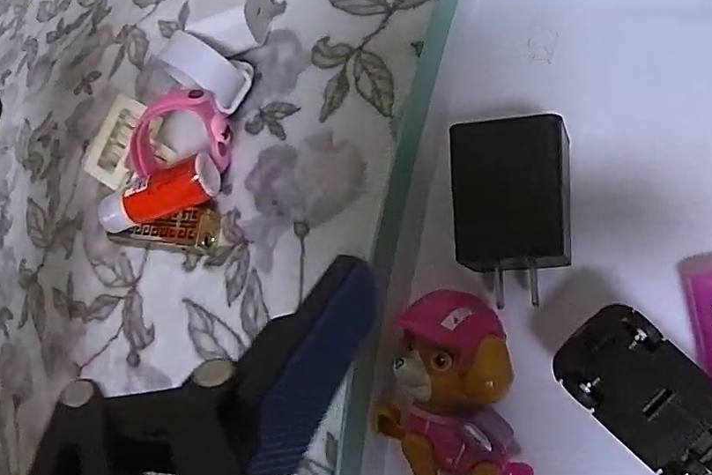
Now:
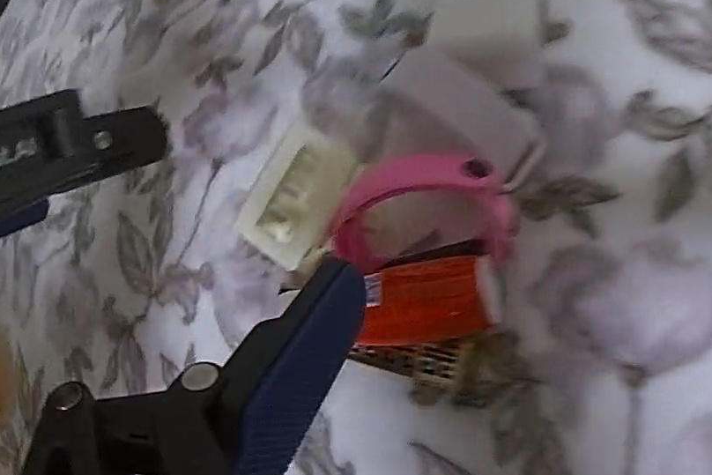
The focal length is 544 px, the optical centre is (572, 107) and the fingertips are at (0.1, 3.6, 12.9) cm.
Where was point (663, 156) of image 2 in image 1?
[329, 77]
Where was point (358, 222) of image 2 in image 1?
[143, 149]
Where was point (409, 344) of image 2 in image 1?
[157, 218]
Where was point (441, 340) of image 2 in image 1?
[179, 214]
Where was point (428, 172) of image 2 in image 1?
[167, 102]
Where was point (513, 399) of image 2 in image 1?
[235, 256]
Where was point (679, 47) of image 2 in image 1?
[351, 2]
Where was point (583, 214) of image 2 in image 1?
[279, 125]
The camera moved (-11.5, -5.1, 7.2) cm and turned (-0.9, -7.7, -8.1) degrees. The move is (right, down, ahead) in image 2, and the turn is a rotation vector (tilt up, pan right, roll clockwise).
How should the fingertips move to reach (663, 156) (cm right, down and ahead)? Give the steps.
In image 1: (329, 77)
Lens distortion: too large to triangulate
Estimated depth: about 19.3 cm
Right of the camera = (x - centre x) * depth / focal length = (663 - 572) * 19.3 / 544 = 3.2 cm
Down from the camera = (y - centre y) * depth / focal length = (156 - 107) * 19.3 / 544 = 1.7 cm
From the fingertips = (right, down, depth) - fingertips = (3.2, 1.7, 19.3) - (0.1, 3.6, 12.9) = (3.1, -1.9, 6.4) cm
Would closing now pinch that exact spot? no
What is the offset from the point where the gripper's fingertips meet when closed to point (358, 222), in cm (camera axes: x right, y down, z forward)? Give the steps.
In image 1: (143, 149)
Lens distortion: too large to triangulate
Estimated depth: about 16.3 cm
Right of the camera: about -6.9 cm
Down from the camera: about 3.7 cm
From the fingertips = (right, down, depth) - fingertips = (-6.9, 3.7, 16.3) - (0.1, 3.6, 12.9) = (-7.0, 0.1, 3.4) cm
Would closing now pinch that exact spot? no
